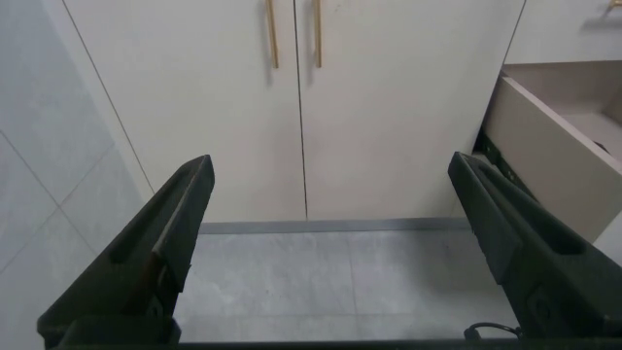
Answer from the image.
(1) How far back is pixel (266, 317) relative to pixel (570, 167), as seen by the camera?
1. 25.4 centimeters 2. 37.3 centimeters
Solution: 2
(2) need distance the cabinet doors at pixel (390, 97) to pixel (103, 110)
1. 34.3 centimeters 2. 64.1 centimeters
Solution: 2
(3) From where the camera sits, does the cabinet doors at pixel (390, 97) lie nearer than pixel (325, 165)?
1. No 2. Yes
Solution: 2
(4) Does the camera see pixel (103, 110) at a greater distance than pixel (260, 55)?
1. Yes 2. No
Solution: 1
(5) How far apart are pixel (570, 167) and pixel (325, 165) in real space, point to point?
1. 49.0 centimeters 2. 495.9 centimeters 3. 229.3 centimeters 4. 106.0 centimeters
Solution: 1
